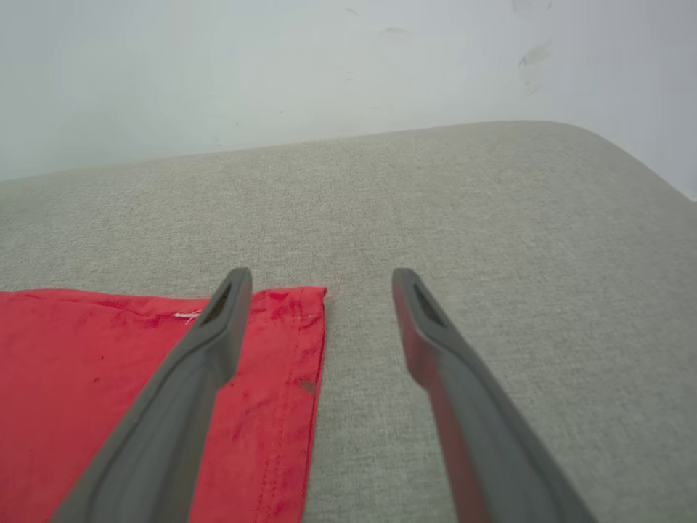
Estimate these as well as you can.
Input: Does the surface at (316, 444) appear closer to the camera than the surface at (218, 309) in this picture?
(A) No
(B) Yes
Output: A
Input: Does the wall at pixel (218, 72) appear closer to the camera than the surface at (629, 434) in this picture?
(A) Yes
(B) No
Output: B
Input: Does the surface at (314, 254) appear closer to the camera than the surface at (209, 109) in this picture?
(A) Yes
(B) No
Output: A
